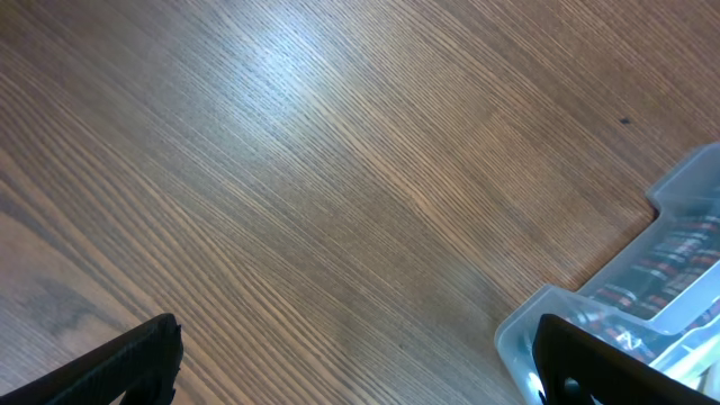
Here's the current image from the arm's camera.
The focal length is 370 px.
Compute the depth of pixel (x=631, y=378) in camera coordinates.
approximately 6.3 centimetres
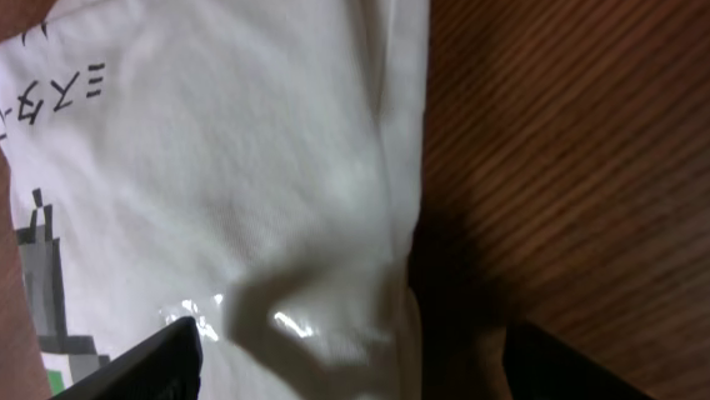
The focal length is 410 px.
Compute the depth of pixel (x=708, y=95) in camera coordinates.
approximately 8.2 centimetres
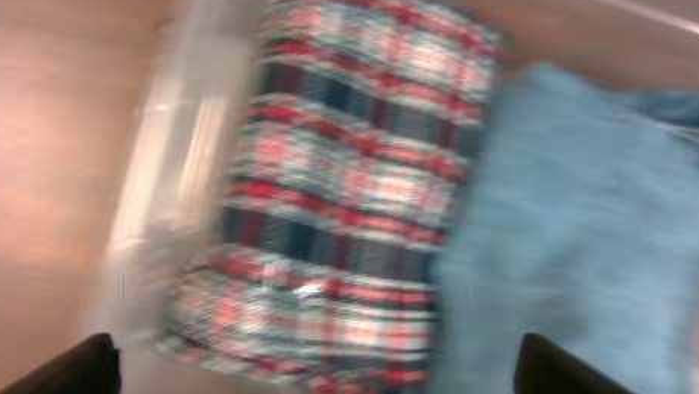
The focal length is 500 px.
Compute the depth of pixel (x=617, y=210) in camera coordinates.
approximately 28.4 centimetres
